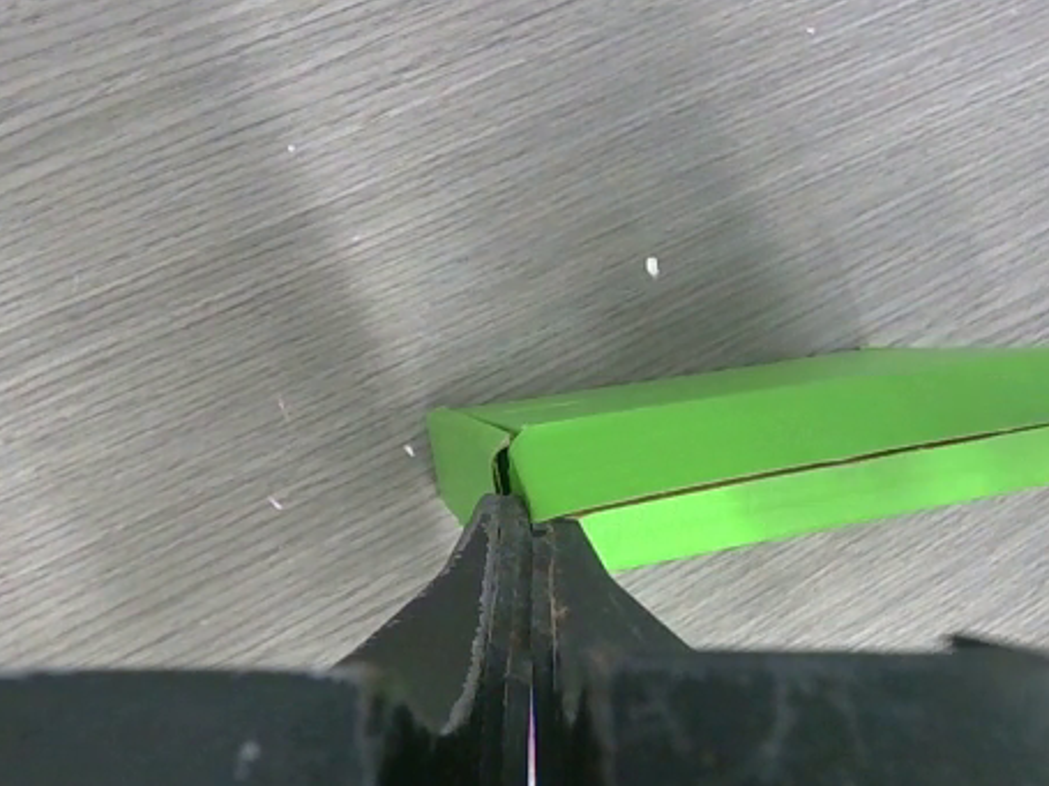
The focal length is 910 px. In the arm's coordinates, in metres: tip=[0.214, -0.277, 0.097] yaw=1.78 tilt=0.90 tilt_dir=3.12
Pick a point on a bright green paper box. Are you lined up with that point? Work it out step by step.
Bright green paper box: pixel (672, 469)
Spot straight below the gripper: (456, 493)
Offset right in the image ≈ 0.021 m
Offset up in the image ≈ 0.010 m
Image right, in the arm's axes = (cos(yaw), sin(yaw)) = (cos(1.78), sin(1.78)) = (-0.208, 0.978)
Image up, in the arm's axes = (-sin(yaw), cos(yaw)) = (-0.978, -0.208)
Move = offset right * image right + offset up * image up = 0.021 * (-0.208, 0.978) + 0.010 * (-0.978, -0.208) = (-0.014, 0.018) m
Target = tip + move = (0.214, -0.277) + (-0.014, 0.018) = (0.200, -0.259) m
Distance to move = sqrt((-0.014)^2 + 0.018^2) = 0.023 m
Lined up (within 0.02 m)? 0.023 >= 0.02, so no
